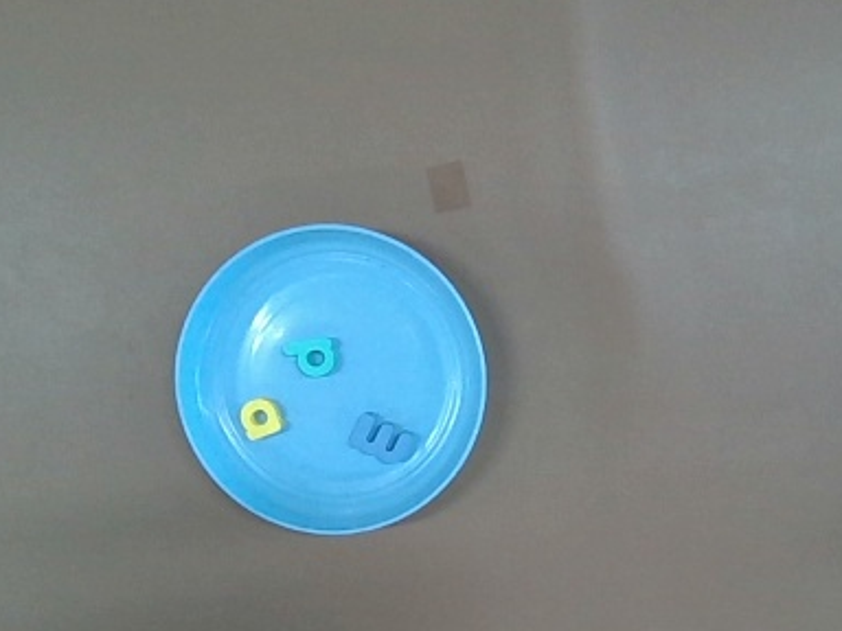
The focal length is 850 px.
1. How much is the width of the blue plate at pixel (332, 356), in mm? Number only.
197
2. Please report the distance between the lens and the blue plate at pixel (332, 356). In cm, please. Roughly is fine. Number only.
55
